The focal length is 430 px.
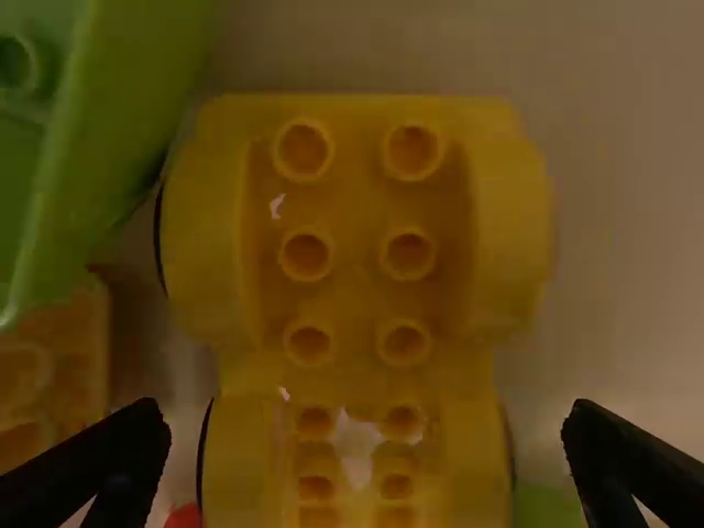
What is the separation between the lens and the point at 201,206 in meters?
0.065

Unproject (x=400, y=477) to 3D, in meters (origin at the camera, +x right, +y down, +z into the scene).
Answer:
(0.008, 0.042, 0.085)

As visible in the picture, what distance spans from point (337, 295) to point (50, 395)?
62 millimetres

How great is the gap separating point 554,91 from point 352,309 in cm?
6.0

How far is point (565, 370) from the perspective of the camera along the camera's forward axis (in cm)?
10.8

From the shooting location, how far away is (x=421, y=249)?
7.3 centimetres

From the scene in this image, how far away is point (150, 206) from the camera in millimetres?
93

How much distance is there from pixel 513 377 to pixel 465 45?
0.254ft

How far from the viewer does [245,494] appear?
0.257ft

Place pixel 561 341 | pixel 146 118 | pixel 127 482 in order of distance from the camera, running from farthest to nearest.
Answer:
pixel 561 341
pixel 127 482
pixel 146 118

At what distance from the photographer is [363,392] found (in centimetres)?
8.2

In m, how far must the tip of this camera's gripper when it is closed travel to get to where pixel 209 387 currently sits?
0.041

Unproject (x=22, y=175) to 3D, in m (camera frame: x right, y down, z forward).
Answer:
(-0.051, -0.014, 0.064)

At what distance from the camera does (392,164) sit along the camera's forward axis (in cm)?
6.8

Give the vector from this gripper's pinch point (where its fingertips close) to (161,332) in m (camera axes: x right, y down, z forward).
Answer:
(-0.048, -0.019, 0.008)

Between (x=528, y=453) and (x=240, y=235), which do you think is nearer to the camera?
(x=240, y=235)

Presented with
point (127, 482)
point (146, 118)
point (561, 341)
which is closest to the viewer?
point (146, 118)

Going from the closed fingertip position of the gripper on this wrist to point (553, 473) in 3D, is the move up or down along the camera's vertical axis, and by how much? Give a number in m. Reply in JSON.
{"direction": "down", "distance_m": 0.023}

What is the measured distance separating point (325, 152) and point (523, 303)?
4.0 cm

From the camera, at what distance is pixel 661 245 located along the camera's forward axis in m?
0.097

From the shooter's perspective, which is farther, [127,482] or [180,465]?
[180,465]

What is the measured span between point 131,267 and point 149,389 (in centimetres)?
3.3

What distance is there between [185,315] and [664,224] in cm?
10.2

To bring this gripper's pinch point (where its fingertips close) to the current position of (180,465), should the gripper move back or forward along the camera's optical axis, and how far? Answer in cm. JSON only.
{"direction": "forward", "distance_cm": 2.0}

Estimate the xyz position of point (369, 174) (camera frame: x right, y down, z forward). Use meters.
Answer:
(0.001, -0.015, 0.070)

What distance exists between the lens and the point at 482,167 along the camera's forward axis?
67mm

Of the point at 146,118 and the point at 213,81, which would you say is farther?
the point at 213,81
